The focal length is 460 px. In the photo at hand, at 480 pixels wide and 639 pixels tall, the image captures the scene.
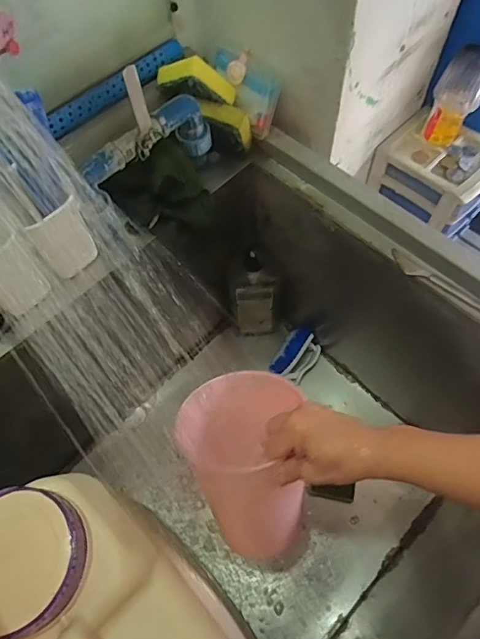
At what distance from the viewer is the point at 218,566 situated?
2.504ft

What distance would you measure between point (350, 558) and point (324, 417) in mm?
489

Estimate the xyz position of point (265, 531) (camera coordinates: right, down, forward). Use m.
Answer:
(0.029, 0.240, 0.521)

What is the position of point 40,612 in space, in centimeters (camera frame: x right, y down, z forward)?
(-16.4, 24.2, 37.9)

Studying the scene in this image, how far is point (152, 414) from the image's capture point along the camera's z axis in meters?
0.901

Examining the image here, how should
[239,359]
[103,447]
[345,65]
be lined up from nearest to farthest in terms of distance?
1. [345,65]
2. [103,447]
3. [239,359]

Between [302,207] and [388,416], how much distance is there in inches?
18.50

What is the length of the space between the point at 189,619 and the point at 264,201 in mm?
536

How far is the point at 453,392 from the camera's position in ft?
2.488

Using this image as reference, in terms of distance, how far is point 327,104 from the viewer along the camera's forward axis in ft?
1.856

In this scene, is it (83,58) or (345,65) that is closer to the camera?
(345,65)

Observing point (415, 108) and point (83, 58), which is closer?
point (83, 58)

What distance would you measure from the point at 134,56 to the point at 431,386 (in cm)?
68.6

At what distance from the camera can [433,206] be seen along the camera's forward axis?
740 millimetres

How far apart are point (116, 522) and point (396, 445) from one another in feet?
0.931

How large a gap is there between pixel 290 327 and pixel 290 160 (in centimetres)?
41.8

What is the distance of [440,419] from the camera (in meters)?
0.815

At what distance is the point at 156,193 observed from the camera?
0.566 meters

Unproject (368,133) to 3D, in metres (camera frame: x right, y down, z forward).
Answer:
(0.192, -0.277, 0.684)

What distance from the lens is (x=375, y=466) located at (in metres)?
0.384

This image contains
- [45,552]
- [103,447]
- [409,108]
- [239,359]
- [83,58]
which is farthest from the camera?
[239,359]

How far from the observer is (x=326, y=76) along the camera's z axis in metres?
0.539
